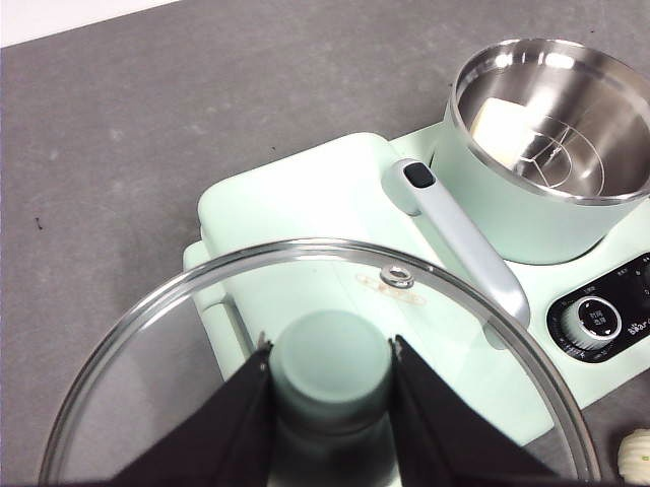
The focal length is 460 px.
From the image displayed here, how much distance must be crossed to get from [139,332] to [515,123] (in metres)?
0.313

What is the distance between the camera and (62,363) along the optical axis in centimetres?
36.5

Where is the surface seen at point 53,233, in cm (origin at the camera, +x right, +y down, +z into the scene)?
(-25.6, -0.9, 42.5)

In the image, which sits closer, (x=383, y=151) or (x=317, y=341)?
(x=317, y=341)

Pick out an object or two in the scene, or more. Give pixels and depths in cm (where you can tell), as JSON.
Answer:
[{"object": "glass lid", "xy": [457, 344]}, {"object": "smooth rectangular bun", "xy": [498, 128], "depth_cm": 35.7}]

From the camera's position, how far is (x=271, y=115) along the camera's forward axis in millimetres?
511

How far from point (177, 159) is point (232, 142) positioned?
0.059m

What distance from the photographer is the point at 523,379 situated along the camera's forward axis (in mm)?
170

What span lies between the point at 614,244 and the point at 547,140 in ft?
0.328

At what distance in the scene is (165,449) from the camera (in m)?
0.074

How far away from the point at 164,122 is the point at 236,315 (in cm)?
28.2

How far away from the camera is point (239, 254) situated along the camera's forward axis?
18.3 centimetres

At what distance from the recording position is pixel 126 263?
41.2 centimetres

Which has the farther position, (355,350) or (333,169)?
(333,169)

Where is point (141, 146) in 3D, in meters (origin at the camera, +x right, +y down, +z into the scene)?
(-0.199, -0.102, 0.482)

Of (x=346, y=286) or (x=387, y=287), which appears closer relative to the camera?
(x=387, y=287)

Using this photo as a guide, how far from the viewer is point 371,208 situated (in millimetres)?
343

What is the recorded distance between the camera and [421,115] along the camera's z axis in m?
0.516
